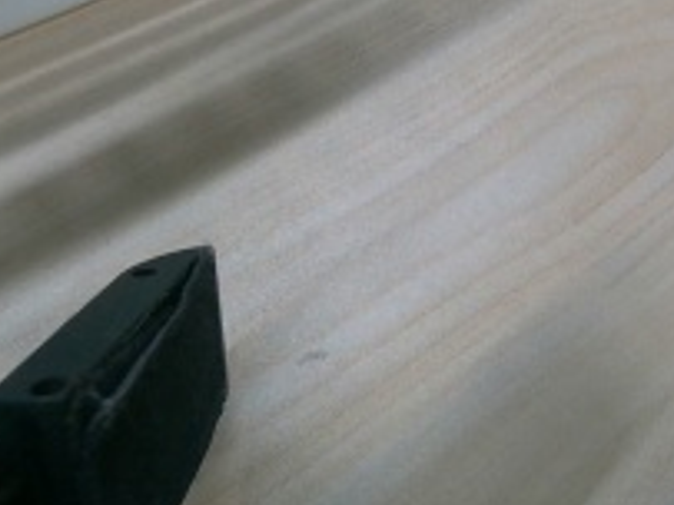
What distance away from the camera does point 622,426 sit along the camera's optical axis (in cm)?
11.3

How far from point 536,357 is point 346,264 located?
0.115ft

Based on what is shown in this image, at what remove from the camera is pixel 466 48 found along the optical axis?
0.144 meters

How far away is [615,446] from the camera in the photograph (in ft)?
0.365

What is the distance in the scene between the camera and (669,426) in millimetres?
113

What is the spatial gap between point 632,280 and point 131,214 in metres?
0.087

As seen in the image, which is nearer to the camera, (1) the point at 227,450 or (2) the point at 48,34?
(1) the point at 227,450

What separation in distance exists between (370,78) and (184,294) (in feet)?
0.240

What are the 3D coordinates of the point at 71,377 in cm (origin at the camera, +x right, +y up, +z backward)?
(-2.2, -1.0, -6.4)

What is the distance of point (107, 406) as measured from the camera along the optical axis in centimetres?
6.5

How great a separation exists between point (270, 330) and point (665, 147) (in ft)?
0.280

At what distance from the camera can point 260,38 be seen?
141mm

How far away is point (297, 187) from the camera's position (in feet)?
0.419

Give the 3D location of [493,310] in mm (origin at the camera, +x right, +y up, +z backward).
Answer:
(27, -10, -120)

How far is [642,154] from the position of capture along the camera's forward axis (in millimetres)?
136

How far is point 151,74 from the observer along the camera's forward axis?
0.445ft

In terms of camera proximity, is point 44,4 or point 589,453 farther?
point 44,4

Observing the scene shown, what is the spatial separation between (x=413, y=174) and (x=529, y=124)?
27 mm

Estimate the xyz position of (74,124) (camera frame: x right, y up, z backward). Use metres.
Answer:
(-0.044, 0.022, -0.130)

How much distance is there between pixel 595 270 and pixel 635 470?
1.36 inches
